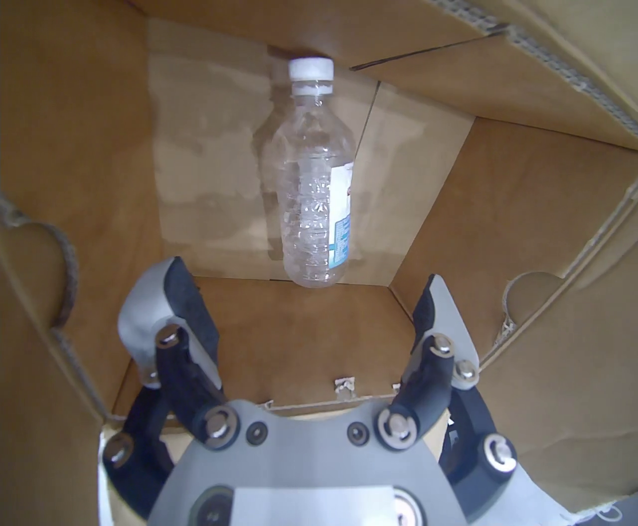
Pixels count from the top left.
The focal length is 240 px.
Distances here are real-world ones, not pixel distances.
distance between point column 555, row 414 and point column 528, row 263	0.120 metres
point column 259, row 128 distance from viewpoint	0.193 metres
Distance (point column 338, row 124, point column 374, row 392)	0.216 metres
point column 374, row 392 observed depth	0.200 metres
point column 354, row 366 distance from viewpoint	0.218 metres
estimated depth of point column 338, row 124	0.170 metres
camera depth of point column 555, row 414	0.166 metres
